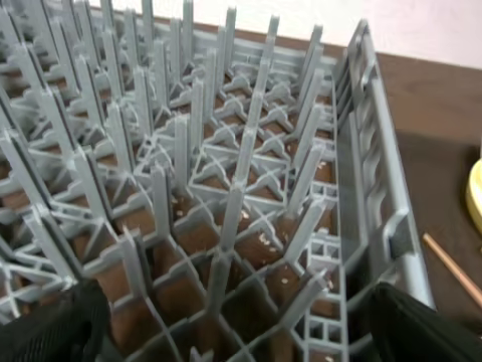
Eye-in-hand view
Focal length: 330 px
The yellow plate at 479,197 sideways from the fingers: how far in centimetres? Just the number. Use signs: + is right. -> 25.1
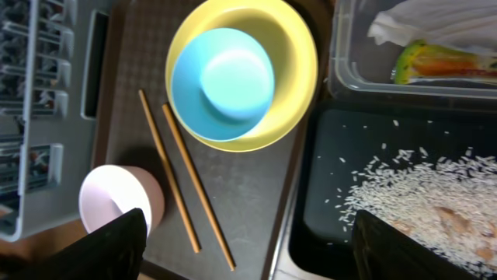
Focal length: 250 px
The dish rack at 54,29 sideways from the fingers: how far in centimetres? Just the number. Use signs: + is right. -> -23.3
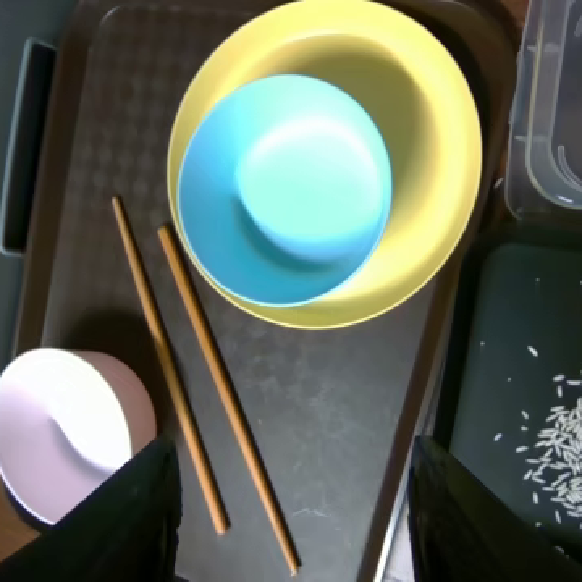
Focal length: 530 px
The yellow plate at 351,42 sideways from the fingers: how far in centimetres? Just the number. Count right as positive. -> 3.4
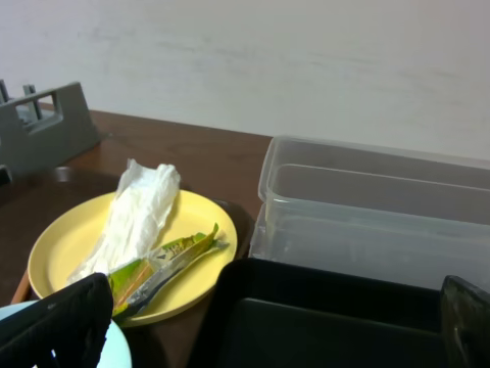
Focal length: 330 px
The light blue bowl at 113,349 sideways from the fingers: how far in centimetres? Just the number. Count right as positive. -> -9.7
